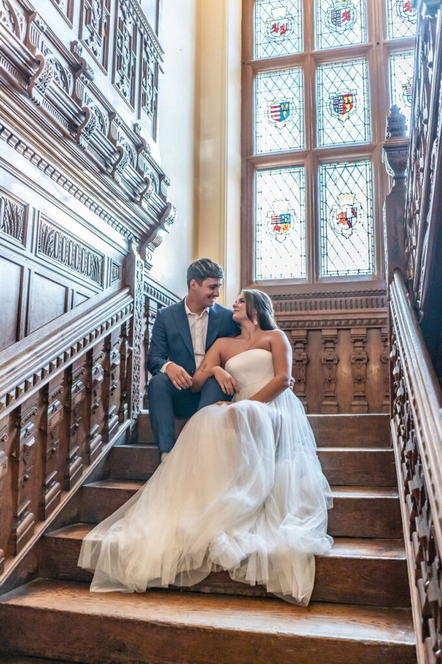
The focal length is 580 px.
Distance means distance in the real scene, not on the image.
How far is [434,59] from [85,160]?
1727 mm

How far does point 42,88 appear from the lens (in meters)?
2.44

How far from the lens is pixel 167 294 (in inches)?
171

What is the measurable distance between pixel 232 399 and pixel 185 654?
1.38 m

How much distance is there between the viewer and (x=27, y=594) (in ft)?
7.27

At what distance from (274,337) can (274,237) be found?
2401 mm

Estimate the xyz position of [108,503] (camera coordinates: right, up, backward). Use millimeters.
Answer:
(-546, -830, -2814)

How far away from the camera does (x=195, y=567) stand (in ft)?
6.97

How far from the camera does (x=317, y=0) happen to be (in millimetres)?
5668

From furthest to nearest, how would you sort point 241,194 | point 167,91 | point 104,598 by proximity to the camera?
point 241,194, point 167,91, point 104,598

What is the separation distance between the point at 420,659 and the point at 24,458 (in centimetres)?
162

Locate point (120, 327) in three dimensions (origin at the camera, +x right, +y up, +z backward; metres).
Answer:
(-0.59, 0.03, -3.41)

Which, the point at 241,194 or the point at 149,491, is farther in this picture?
the point at 241,194

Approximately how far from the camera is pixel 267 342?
10.2ft

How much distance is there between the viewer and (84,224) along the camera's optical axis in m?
3.04

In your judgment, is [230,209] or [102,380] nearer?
[102,380]

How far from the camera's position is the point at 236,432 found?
2.46 meters

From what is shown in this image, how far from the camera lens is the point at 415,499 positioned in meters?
1.91

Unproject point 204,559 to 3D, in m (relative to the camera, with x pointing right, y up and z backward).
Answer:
(-0.06, -0.85, -2.17)

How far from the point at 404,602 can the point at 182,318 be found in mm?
1878

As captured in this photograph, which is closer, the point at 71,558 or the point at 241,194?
the point at 71,558

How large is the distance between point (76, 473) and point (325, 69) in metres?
4.52

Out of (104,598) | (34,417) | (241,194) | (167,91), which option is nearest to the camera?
(104,598)
